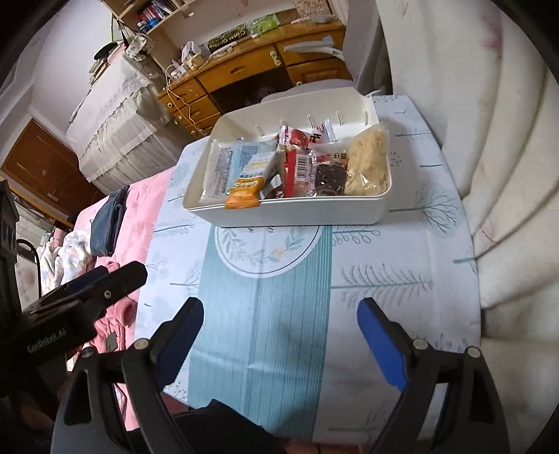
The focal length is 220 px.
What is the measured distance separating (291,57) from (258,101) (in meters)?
0.636

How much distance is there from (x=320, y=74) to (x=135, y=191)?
3.744 feet

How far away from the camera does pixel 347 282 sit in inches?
11.02

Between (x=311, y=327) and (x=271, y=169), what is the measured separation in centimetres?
22.7

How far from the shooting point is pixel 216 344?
1.020 feet

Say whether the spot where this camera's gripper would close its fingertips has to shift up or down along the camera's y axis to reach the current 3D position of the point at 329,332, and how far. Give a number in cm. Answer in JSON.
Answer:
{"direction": "down", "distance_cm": 8.7}

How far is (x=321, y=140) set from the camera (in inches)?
12.91

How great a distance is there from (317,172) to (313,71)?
3.261 ft

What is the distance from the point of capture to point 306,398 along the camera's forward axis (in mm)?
235

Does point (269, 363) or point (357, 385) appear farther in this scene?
point (269, 363)

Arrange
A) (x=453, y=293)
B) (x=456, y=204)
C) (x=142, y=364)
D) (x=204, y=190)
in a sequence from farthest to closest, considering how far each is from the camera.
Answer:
(x=204, y=190) → (x=456, y=204) → (x=453, y=293) → (x=142, y=364)

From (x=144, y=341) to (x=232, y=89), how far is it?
5.373 feet

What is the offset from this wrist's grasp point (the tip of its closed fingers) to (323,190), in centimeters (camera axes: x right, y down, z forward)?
(5.4, -9.9, 13.3)

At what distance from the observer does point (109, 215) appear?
825 millimetres

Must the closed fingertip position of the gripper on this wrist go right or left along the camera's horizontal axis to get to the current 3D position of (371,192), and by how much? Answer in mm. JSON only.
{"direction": "right", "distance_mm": 103}

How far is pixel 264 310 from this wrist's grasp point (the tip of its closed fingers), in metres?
0.192

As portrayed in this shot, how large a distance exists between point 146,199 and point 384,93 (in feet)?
3.281

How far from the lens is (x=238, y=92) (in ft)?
4.247

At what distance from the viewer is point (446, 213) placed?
253 mm

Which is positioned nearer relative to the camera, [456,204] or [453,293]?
[453,293]

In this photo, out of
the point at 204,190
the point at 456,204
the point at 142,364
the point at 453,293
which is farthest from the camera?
the point at 204,190

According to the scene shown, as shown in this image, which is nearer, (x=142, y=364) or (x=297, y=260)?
(x=142, y=364)

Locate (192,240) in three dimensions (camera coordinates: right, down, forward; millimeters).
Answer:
(-179, 0, 416)

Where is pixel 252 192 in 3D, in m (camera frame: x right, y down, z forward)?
(-0.035, -0.061, 0.269)

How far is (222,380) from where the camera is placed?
0.284 metres

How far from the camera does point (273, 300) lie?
308 mm

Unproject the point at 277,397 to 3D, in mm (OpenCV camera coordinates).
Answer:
(-3, 226, 247)
